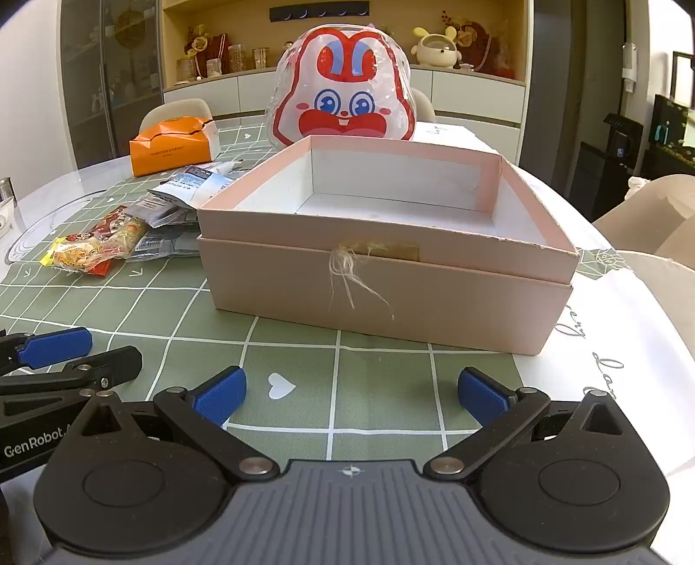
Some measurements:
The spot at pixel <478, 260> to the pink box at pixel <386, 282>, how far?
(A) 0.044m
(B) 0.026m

A

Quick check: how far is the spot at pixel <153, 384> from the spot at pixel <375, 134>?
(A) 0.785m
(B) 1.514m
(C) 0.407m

C

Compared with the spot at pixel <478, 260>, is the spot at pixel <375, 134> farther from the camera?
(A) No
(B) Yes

B

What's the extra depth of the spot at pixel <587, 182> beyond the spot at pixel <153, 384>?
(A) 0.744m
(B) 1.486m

B

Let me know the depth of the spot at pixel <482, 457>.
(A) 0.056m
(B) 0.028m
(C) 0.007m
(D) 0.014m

A

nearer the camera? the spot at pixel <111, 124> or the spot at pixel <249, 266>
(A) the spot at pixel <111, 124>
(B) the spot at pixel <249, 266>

B

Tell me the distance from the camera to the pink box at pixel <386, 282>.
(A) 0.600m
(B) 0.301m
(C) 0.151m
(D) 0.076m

C

